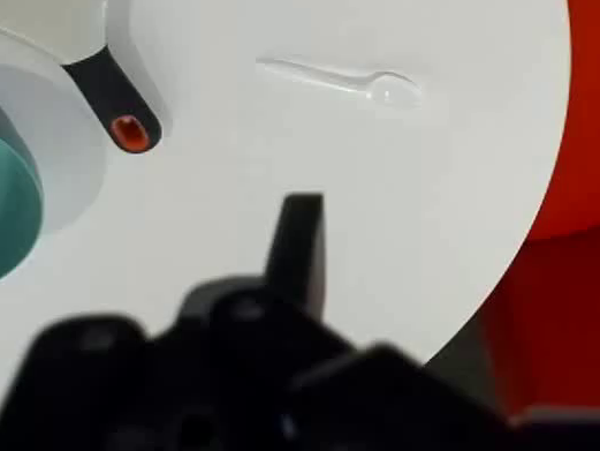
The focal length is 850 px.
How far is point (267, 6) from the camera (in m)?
0.642
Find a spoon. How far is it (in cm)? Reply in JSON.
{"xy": [387, 89], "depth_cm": 71.2}
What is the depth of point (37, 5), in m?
0.573
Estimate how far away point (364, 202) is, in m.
0.779
